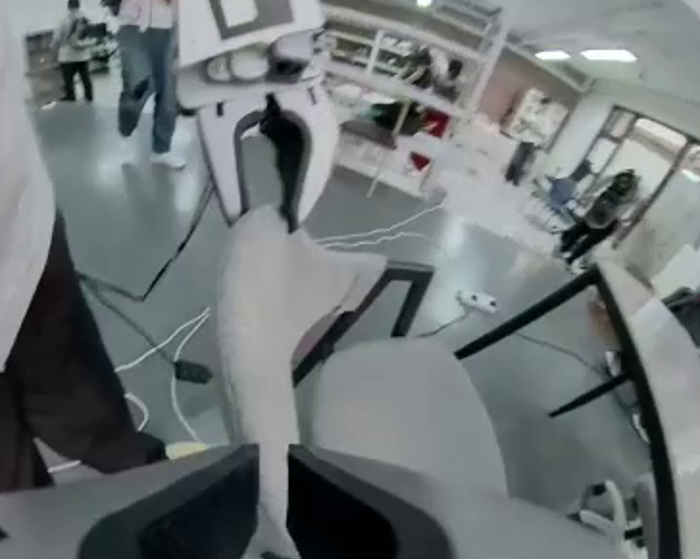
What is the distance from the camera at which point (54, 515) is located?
28 mm

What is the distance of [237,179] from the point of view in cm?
20.8

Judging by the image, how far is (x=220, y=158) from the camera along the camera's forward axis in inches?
7.69

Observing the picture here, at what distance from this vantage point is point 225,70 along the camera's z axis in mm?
173

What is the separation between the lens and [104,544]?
0.094ft

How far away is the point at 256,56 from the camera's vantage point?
0.177m

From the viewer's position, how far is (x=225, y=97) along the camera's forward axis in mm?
181

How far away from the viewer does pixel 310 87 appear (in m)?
0.209

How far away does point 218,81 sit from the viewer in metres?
0.176
